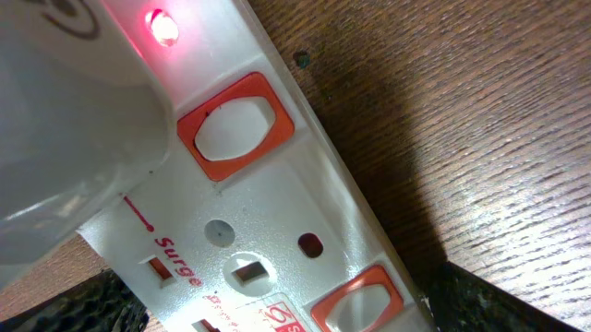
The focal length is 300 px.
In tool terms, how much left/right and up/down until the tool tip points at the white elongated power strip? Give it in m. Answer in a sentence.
Relative to where the gripper currently aims, the white elongated power strip lies 0.011 m left and 0.026 m up.
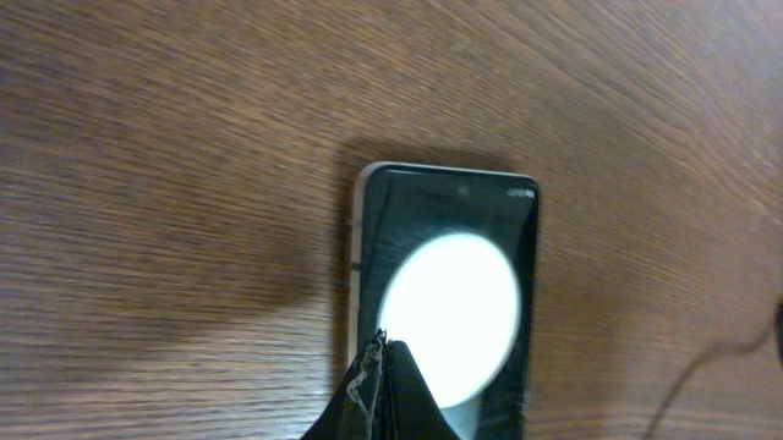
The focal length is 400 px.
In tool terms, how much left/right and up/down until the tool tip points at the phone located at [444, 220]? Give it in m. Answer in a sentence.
Relative to where the gripper currently aims, the phone lies 0.017 m right and 0.019 m up.
